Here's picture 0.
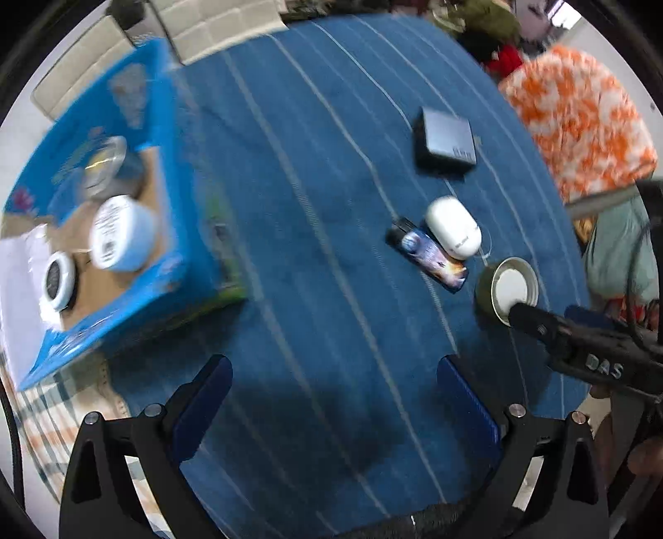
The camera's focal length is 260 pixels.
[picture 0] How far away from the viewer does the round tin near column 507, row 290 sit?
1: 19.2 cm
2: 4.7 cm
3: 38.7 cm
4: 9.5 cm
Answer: 1: 19.2 cm
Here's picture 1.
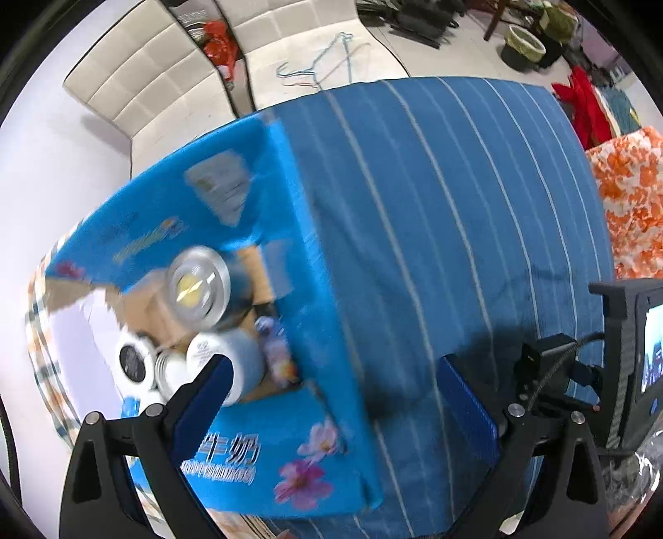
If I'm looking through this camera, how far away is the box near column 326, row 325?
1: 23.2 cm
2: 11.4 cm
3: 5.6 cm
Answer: 2: 11.4 cm
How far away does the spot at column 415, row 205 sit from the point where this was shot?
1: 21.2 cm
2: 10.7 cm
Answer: 1: 21.2 cm
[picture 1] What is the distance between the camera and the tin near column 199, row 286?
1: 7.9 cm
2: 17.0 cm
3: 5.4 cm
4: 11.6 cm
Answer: 2: 17.0 cm
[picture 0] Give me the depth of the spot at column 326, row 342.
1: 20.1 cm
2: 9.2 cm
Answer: 1: 20.1 cm
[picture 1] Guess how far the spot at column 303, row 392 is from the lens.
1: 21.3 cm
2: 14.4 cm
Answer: 1: 21.3 cm
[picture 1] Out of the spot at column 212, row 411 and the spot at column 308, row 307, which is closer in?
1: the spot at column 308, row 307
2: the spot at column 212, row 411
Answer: 2: the spot at column 212, row 411
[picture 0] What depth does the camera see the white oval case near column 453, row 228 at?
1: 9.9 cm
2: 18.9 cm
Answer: 2: 18.9 cm
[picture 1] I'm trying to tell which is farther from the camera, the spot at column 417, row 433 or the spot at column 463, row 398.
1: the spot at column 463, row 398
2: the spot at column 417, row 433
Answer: 2: the spot at column 417, row 433
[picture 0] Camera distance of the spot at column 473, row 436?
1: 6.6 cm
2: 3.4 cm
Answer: 1: 6.6 cm
